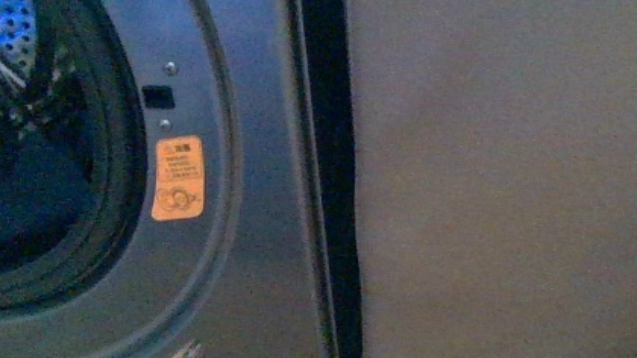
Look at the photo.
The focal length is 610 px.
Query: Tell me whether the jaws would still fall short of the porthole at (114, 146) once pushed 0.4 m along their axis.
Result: no
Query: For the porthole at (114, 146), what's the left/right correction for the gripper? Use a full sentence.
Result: The TCP must translate sideways to align with the porthole at (114, 146), by 182 mm to the left.
